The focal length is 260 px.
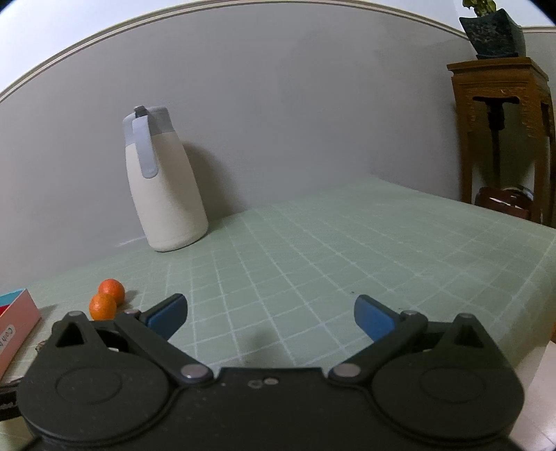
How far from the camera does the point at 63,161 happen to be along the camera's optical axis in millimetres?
467

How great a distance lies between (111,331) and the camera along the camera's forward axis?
3.01 inches

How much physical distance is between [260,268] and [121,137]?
1.508ft

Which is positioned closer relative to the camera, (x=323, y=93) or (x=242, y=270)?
(x=242, y=270)

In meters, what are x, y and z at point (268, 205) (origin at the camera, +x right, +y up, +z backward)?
(-0.008, 0.072, -0.608)

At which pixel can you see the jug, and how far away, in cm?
[163,187], 42.6 cm

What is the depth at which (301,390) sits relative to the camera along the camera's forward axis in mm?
51

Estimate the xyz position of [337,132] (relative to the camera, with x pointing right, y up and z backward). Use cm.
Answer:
(17.3, 27.3, -62.8)

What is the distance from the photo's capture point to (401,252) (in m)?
0.29

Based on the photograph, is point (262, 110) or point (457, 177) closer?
point (262, 110)

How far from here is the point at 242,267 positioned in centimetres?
35.3

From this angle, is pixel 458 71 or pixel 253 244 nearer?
pixel 253 244

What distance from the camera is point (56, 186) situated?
0.48 m

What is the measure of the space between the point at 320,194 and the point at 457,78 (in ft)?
2.02

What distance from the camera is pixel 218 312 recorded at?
266 mm

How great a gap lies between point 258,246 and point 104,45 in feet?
2.06

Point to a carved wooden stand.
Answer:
[503,115]

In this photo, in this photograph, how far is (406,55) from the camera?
60.8 centimetres

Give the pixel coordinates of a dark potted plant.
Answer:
(493, 31)

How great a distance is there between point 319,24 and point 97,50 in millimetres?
589
